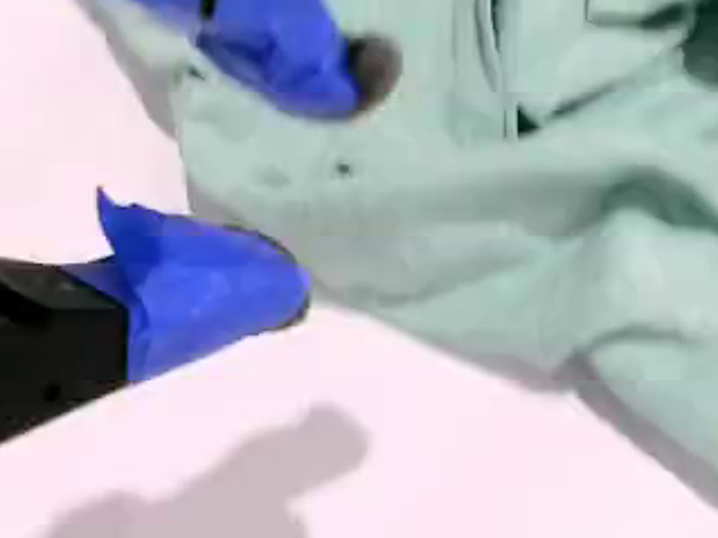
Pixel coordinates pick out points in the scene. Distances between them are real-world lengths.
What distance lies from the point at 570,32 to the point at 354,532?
5.29 inches

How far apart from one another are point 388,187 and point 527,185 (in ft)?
0.094

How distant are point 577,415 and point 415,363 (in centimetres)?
3.7

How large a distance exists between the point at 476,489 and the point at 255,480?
1.80 inches

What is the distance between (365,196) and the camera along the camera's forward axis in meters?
0.199

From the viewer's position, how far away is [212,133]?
0.723ft

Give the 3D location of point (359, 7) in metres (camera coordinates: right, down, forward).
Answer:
(0.000, -0.072, 0.244)

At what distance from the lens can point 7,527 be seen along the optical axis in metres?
0.207

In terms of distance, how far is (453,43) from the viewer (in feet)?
0.763

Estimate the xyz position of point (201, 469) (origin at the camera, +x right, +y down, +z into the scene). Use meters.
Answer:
(-0.033, 0.046, 0.204)

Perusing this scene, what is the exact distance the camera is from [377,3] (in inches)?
9.60

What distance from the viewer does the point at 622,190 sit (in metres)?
0.197

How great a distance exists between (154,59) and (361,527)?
136mm

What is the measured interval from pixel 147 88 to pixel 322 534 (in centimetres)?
13.3

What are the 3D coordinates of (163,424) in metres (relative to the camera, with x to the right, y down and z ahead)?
(-0.042, 0.037, 0.211)

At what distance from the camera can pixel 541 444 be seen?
0.650 feet

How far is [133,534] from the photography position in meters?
0.201

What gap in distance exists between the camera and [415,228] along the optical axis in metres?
0.201
